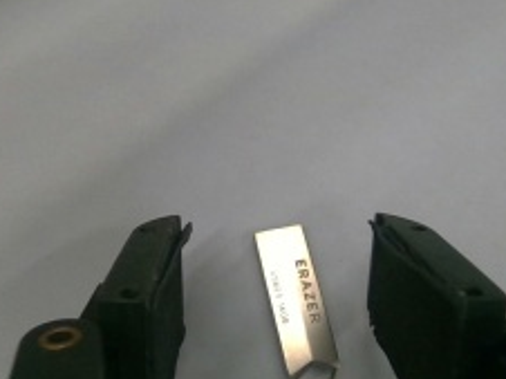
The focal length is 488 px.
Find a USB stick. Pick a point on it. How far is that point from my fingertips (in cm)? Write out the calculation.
Where the fingertips would meet: pixel (267, 259), depth ≈ 11.4 cm
USB stick: pixel (296, 305), depth ≈ 11.4 cm
Forward = object depth − fingertip depth = 11.4 − 11.4 = 0.0 cm
Right of the fingertips ≈ 0.7 cm
Down from the fingertips ≈ 1.1 cm
Total distance = √(forward² + right² + down²) = √(0.0² + 0.7² + 1.1²) = 1.3 cm
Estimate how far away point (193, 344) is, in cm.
11.2
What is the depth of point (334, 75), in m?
0.138
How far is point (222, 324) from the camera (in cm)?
11.4
